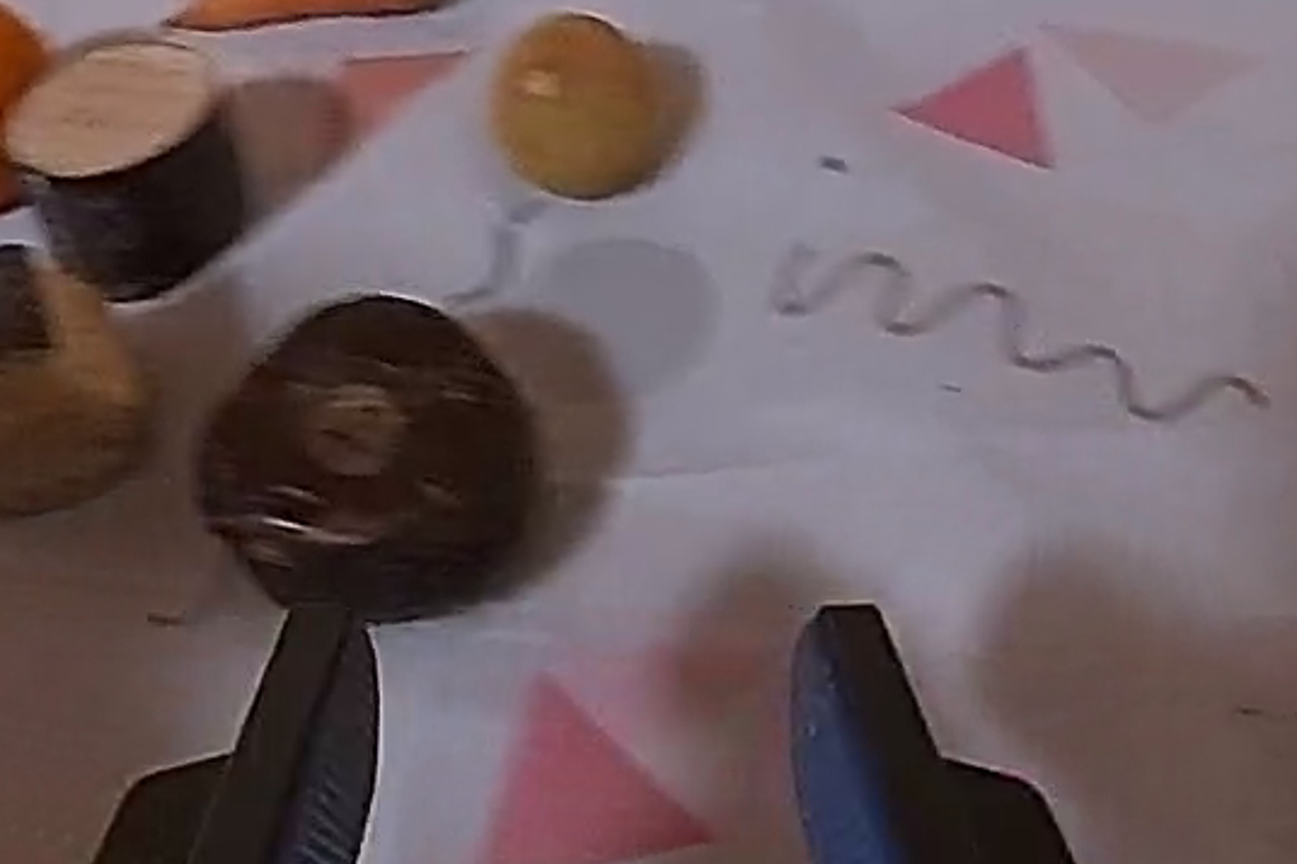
Rotate this picture by 180°. Which side is the tan fruit at (591, 102) on relative to the dark round fruit at (373, 461), right or left?
1. left 2. right
Answer: 1
Suppose the dark round fruit at (373, 461) gets packed so it sits right over the tan fruit at (591, 102). In the photo, does the dark round fruit at (373, 461) move left or right?
1. right 2. left
Answer: 1
